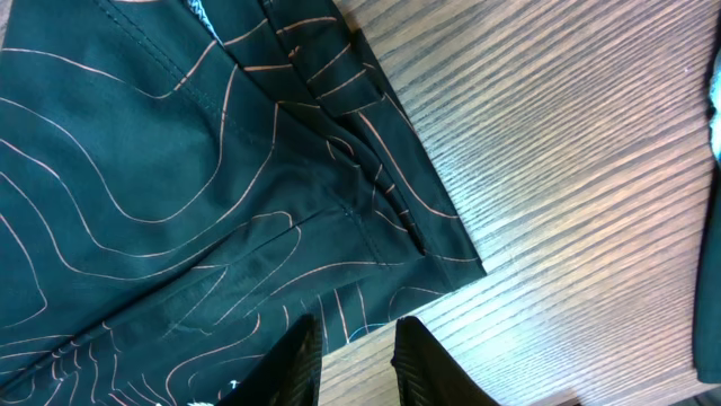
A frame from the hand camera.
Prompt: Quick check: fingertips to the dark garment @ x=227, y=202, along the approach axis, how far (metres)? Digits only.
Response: 0.066

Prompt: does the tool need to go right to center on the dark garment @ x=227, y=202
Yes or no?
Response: no

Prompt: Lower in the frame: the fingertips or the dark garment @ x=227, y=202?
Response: the fingertips

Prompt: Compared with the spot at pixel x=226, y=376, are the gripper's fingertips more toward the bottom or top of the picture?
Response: top

